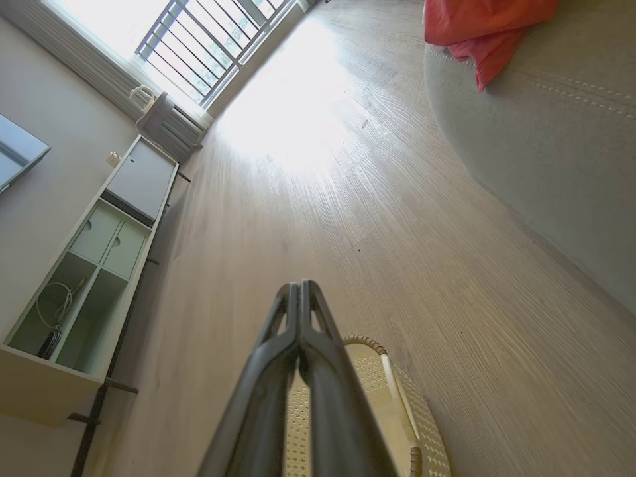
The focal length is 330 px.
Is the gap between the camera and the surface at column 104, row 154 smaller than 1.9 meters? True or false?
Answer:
false
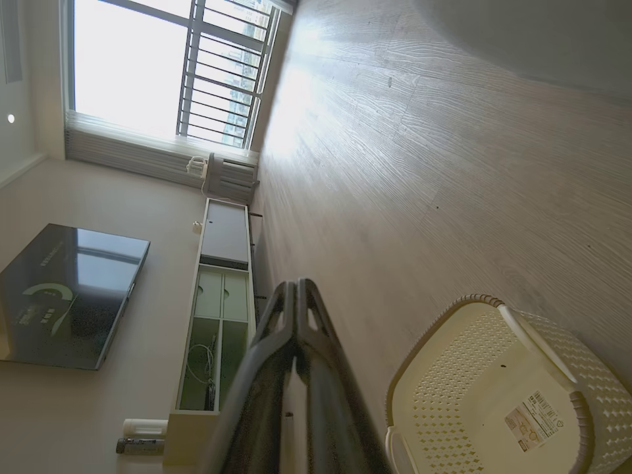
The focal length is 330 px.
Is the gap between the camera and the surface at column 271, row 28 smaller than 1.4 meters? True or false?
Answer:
false
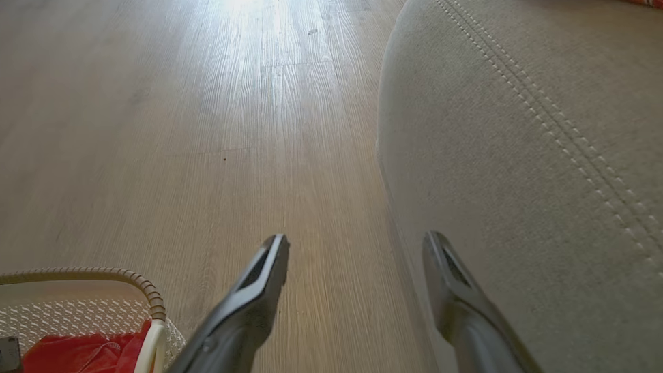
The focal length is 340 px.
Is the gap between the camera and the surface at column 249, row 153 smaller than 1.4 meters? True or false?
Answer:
true
